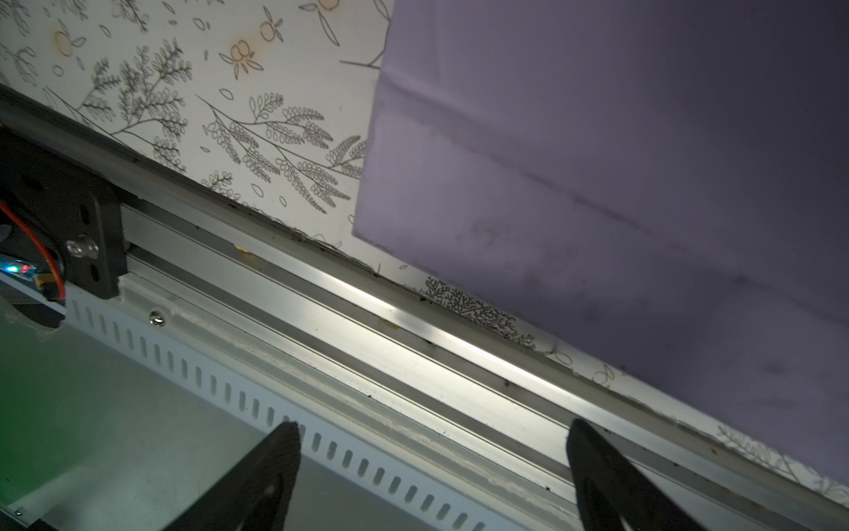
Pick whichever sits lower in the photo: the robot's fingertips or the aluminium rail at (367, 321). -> the robot's fingertips
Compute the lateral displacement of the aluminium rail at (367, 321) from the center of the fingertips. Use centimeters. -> 3.2 left
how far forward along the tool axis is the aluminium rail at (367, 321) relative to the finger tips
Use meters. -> 0.059
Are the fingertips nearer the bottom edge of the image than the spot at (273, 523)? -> no
